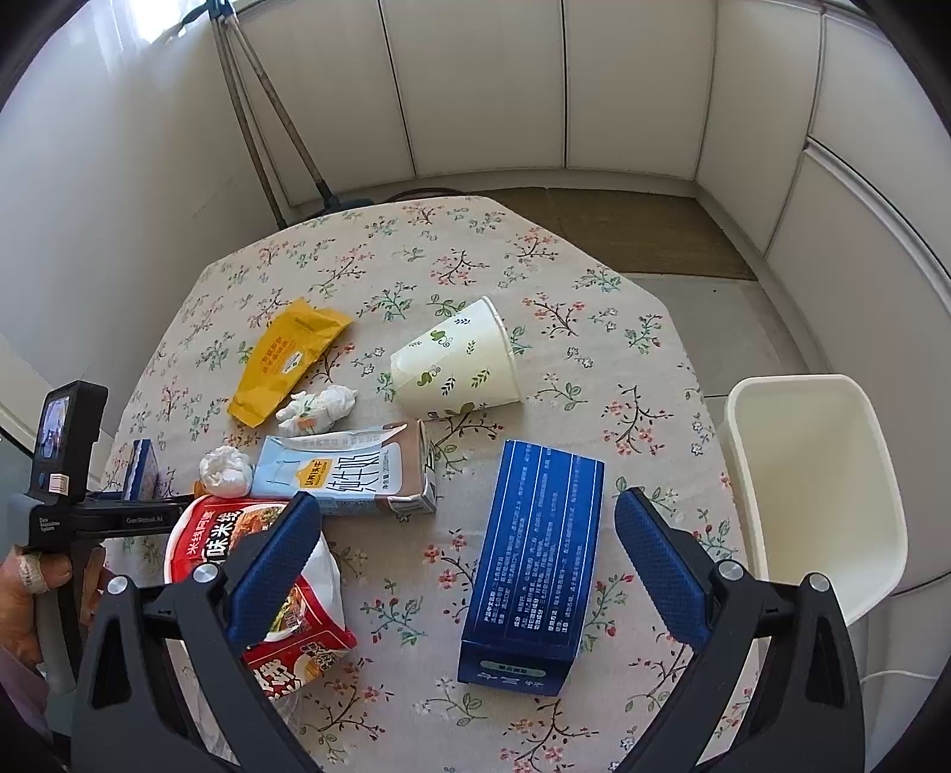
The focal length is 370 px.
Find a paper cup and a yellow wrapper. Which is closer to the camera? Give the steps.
Paper cup: at (457, 363), depth: about 23.5 cm
Yellow wrapper: at (285, 356), depth: about 29.5 cm
Depths: 23.5 < 29.5
Closer to the camera: paper cup
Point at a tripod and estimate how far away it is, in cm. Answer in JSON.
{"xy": [288, 123], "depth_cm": 53.5}
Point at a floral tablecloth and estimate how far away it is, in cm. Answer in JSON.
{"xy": [415, 250], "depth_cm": 35.8}
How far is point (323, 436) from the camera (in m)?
0.23
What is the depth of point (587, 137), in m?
0.74
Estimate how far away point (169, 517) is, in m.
0.18
